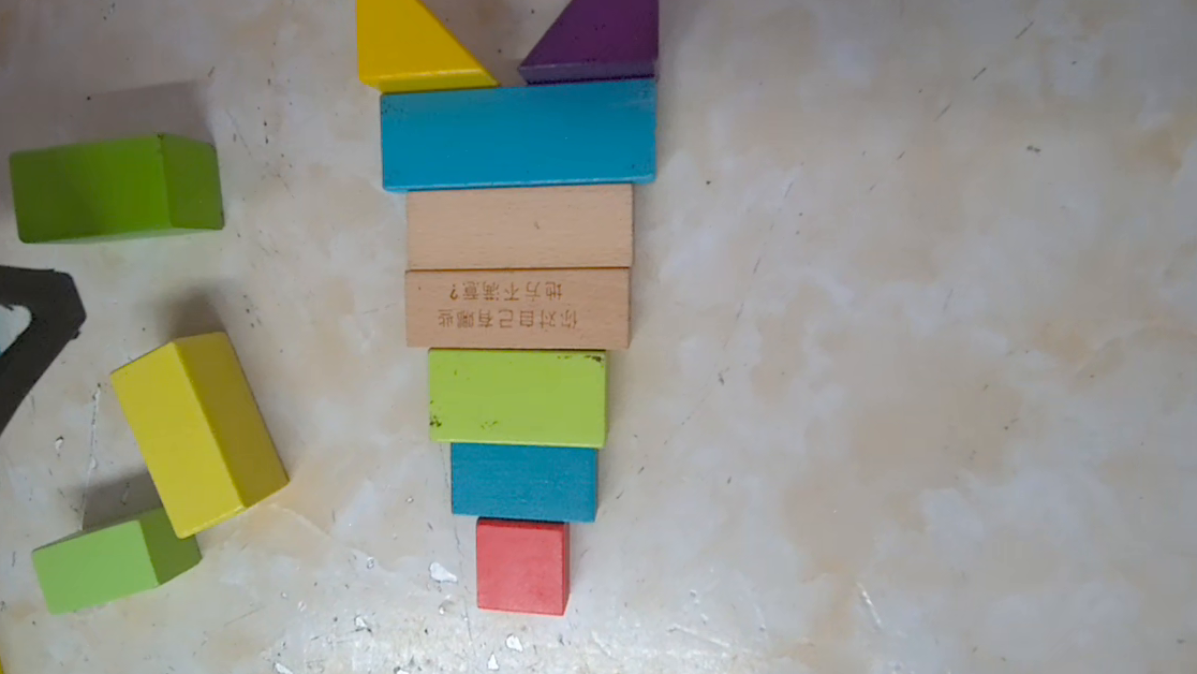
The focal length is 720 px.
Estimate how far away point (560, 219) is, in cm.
23.1
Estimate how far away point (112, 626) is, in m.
0.298
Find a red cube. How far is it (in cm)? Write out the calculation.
Location: (521, 565)
Opposite edges: (476, 565), (568, 570)
Size in pixels = √((568 - 476)² + (570 - 565)²) = 92 px
Actual size ≈ 3.2 cm
Distance from the camera = focal length × actual size / size in pixels = 720 × 3.2 / 92 = 25.0 cm
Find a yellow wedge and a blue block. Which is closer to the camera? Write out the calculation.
Yellow wedge: at (409, 31), depth ≈ 21.9 cm
Blue block: at (523, 482), depth ≈ 24.3 cm
Compare the depths: 21.9 < 24.3
Closer to the camera: yellow wedge
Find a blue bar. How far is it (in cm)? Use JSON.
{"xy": [521, 133], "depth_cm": 22.9}
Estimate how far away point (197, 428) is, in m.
0.247
